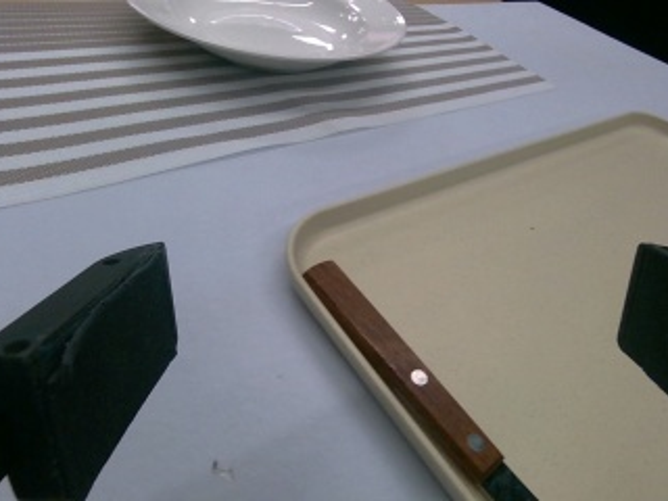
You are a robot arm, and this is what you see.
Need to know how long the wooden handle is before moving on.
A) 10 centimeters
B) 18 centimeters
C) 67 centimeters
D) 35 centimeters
A
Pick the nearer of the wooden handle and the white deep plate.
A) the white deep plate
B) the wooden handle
B
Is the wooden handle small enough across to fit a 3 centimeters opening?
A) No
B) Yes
B
